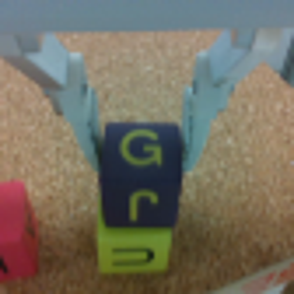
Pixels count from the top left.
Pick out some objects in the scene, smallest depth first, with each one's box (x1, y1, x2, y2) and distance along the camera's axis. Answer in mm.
1. red letter block: [0, 182, 38, 280], 171 mm
2. yellow-green letter block: [98, 206, 172, 273], 179 mm

